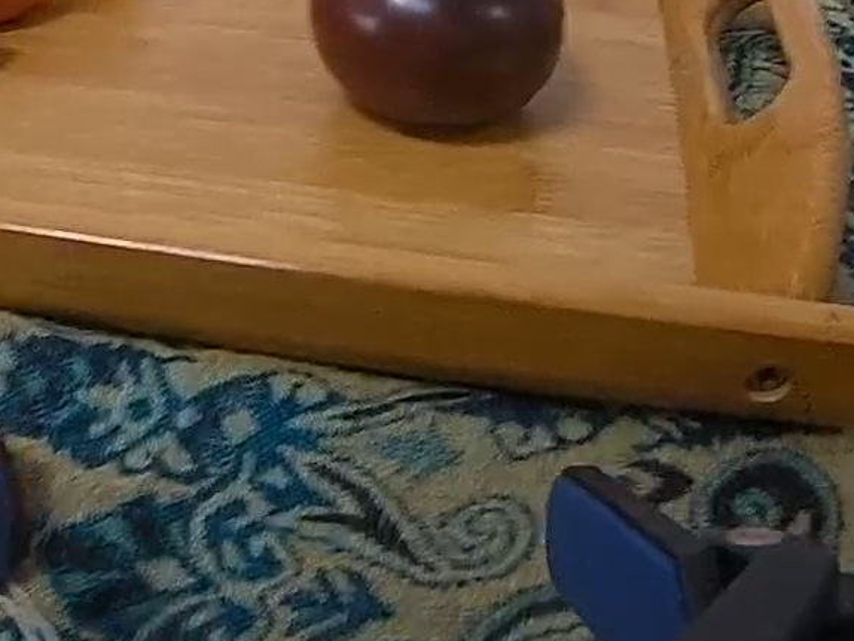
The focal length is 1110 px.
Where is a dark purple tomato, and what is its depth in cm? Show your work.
Position in the image: (438, 14)
Endpoints: (311, 19), (563, 19)
Size in pixels = 563 - 311 = 252 px
True size ≈ 6.2 cm
Depth = focal length * true size / size in pixels = 1110 * 6.2 / 252 = 27.3 cm
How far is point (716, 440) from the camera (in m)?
0.199
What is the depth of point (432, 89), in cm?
26.2
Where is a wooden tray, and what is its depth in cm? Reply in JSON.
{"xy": [156, 162], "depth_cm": 27.0}
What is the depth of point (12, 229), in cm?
21.5
